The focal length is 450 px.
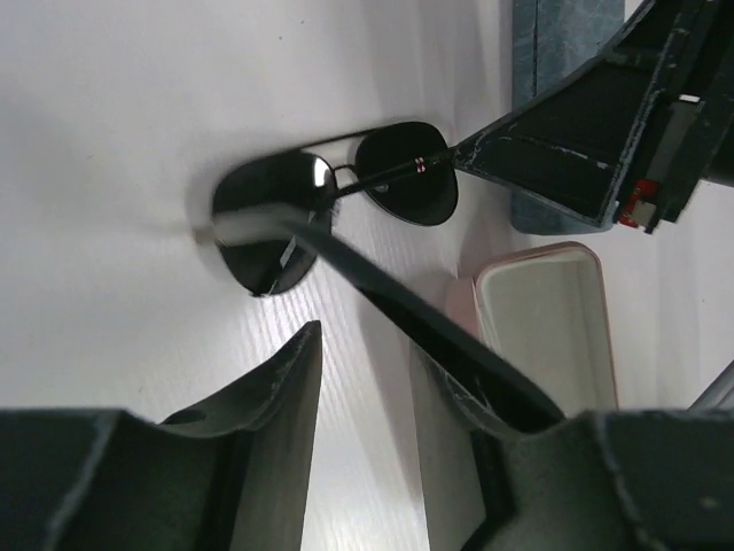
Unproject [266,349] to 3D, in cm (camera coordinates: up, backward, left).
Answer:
(-3.1, -19.7, 4.6)

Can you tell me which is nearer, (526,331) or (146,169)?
(146,169)

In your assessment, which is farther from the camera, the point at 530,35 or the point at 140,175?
the point at 530,35

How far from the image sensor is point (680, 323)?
448 mm

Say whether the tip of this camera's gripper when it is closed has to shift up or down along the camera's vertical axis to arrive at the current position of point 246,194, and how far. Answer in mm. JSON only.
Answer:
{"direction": "up", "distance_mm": 52}

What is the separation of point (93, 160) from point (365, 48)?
0.422 feet

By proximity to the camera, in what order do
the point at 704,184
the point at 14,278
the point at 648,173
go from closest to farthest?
1. the point at 14,278
2. the point at 648,173
3. the point at 704,184

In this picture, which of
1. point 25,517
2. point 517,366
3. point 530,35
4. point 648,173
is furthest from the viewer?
point 517,366

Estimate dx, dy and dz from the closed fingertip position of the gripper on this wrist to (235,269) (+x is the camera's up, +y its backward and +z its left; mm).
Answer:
(22, -36, 54)

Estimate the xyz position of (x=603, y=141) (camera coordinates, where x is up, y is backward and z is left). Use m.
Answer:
(0.055, -0.179, -0.094)

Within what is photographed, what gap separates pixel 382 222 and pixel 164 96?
0.361ft

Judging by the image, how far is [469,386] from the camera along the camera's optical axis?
9.2cm

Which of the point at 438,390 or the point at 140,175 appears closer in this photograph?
the point at 438,390

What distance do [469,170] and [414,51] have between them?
68 millimetres

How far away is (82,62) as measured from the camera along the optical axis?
14.9 centimetres

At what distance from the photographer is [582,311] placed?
0.860ft

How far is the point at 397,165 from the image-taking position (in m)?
0.22

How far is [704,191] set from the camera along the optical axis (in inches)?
17.71

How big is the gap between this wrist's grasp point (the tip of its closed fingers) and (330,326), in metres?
0.07

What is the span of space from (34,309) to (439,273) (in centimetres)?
18.4

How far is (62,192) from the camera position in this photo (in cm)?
14.9

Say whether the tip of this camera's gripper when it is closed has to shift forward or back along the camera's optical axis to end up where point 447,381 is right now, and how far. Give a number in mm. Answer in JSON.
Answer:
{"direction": "back", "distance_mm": 54}

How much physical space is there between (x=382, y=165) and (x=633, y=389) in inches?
13.25

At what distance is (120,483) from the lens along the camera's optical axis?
37 mm

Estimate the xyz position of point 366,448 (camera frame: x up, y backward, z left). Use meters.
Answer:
(-0.089, -0.235, 0.002)

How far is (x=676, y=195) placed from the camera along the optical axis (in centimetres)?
16.5

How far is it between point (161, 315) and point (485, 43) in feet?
0.74
